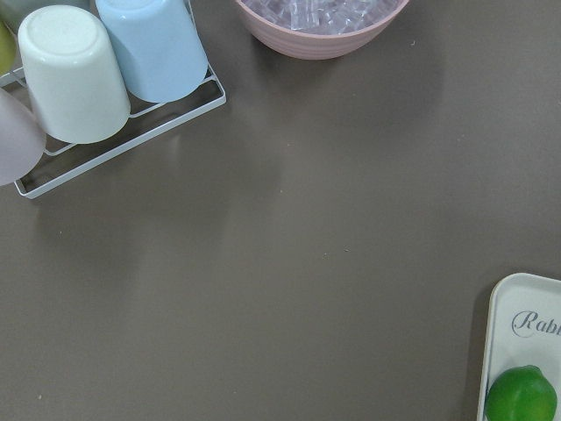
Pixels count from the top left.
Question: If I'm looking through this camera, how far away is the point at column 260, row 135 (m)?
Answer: 0.438 metres.

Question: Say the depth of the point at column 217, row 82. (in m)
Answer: 0.437 metres.

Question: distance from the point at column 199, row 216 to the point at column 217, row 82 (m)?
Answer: 0.146 metres.

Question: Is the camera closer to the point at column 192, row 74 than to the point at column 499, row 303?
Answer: Yes.

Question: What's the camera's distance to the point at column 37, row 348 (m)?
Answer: 0.382 metres.

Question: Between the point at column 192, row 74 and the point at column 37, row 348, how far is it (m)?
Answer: 0.292 metres.

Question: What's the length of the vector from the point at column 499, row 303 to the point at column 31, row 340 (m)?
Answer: 0.458 metres.

